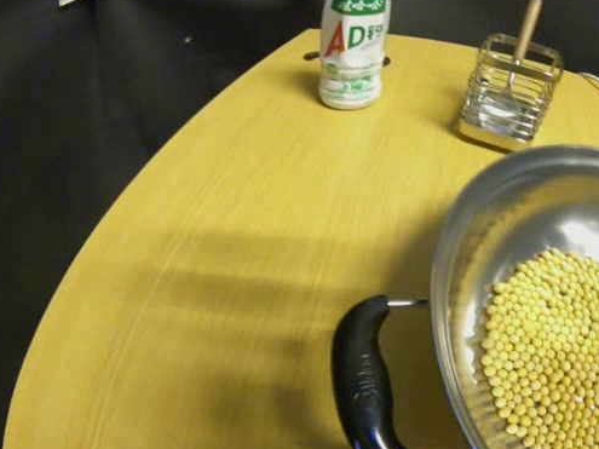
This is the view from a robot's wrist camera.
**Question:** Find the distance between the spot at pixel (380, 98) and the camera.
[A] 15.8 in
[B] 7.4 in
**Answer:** [A] 15.8 in

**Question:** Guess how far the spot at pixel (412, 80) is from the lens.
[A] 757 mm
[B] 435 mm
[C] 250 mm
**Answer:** [B] 435 mm

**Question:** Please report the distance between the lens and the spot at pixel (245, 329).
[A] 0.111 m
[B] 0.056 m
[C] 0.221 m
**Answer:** [C] 0.221 m

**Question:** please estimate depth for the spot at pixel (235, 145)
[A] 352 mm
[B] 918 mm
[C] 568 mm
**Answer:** [A] 352 mm

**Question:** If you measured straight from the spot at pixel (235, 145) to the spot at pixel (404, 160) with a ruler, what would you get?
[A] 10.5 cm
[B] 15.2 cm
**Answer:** [B] 15.2 cm

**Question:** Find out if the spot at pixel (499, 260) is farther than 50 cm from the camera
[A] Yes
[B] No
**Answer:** [B] No

